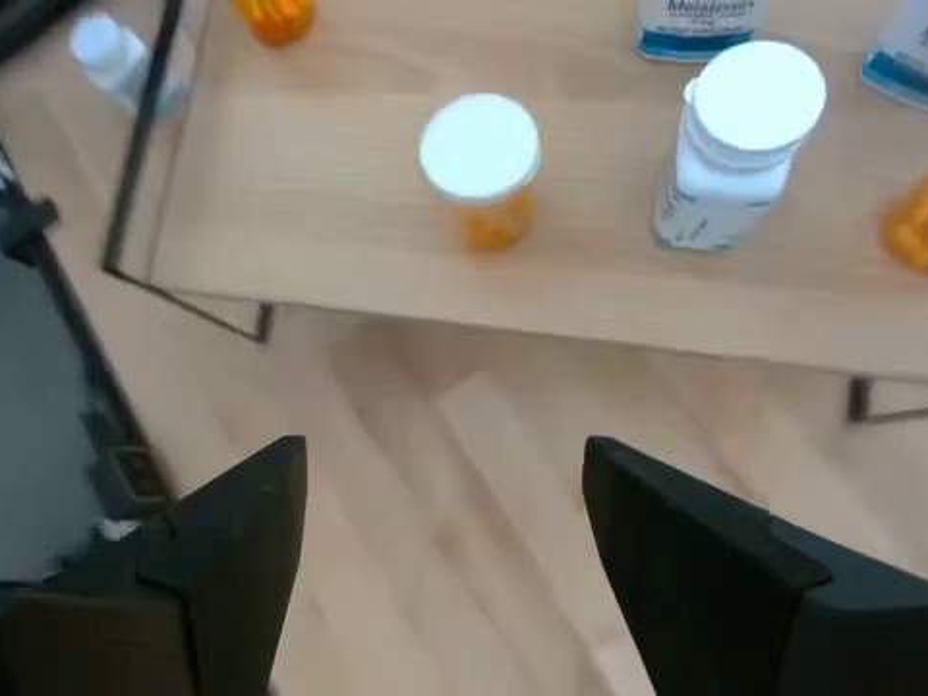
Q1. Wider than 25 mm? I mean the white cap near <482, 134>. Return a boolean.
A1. True

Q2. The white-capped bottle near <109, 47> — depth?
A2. The white-capped bottle near <109, 47> appears at a camera distance of 458 mm.

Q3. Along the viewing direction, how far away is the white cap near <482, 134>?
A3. In this image, the depth of the white cap near <482, 134> is roughly 236 mm.

